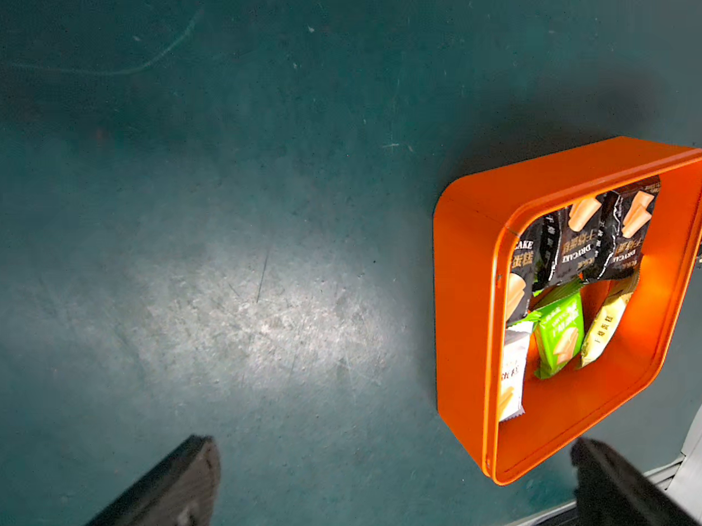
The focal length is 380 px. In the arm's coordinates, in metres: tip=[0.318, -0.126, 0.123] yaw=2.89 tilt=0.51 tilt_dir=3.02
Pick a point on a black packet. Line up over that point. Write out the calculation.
Black packet: at (630, 200)
Where the gripper would land: (287, 279)
Offset right in the picture: about 0.215 m
Offset up in the picture: about 0.017 m
Picture right, in the arm's axes = (cos(yaw), sin(yaw)) = (cos(2.89), sin(2.89)) = (-0.969, 0.249)
Picture up, in the arm's axes = (-sin(yaw), cos(yaw)) = (-0.249, -0.969)
Move = offset right * picture right + offset up * picture up = 0.215 * (-0.969, 0.249) + 0.017 * (-0.249, -0.969) = (-0.213, 0.037) m
New position = tip + move = (0.318, -0.126) + (-0.213, 0.037) = (0.105, -0.089) m
Distance to move = sqrt((-0.213)^2 + 0.037^2) = 0.216 m
Lined up already (within 0.02 m)? 0.216 >= 0.02, so no
